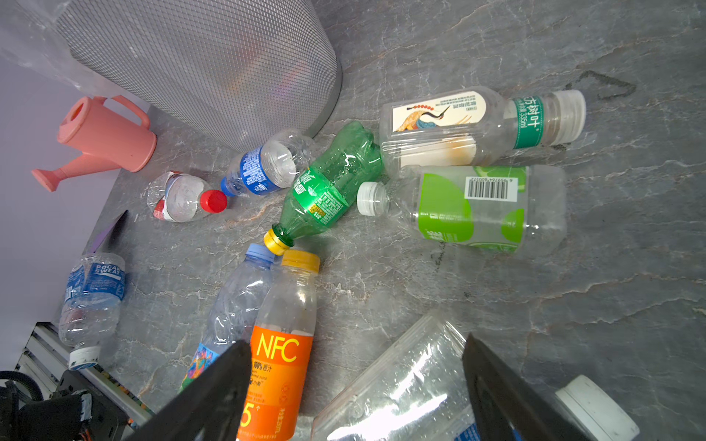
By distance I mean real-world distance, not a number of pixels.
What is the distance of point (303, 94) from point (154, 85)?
0.484 feet

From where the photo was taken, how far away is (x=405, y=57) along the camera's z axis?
33.1cm

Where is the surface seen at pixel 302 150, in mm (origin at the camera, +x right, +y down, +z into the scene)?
(-65, -69, 295)

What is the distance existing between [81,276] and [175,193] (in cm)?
21.0

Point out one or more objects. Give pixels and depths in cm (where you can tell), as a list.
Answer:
- clear flattened bottle (401, 381)
- orange NFC bottle (280, 363): 21.0 cm
- pink watering can (103, 137): 48.1 cm
- table (573, 286): 19.0 cm

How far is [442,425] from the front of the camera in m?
0.150

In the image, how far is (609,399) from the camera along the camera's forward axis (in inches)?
5.35

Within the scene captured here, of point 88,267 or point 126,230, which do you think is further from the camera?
point 126,230

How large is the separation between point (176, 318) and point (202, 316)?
0.181ft

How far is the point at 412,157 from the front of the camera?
22.0cm

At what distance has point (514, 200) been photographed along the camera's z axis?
173 mm

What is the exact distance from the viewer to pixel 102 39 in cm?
19.1

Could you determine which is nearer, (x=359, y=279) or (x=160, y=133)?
(x=359, y=279)

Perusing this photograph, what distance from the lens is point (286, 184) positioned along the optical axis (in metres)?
0.307

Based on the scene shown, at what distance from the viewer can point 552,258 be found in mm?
201

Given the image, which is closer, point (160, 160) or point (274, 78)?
point (274, 78)

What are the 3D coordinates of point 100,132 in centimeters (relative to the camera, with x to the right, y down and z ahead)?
(-49.2, -14.5, 47.5)

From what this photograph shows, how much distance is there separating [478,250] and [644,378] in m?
0.122
